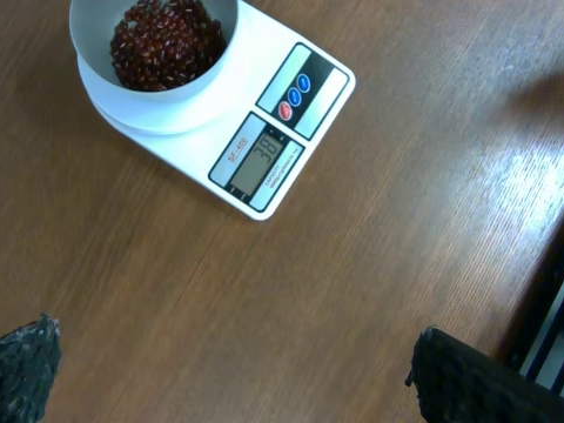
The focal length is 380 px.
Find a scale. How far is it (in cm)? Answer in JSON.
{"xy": [237, 135], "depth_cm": 31.9}
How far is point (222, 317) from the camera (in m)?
0.324
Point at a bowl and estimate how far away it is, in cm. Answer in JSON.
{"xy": [92, 25], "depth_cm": 28.3}
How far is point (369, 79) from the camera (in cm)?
34.3
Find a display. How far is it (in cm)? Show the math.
Location: (267, 148)
Endpoints: (240, 190), (274, 138)
Apparent span = sqrt((274 - 240)^2 + (190 - 138)^2) = 62 px
Actual span ≈ 5.2 cm
Distance = focal length * actual span / apparent span = 380 * 5.2 / 62 = 31.9 cm
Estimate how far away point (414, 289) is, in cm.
32.1
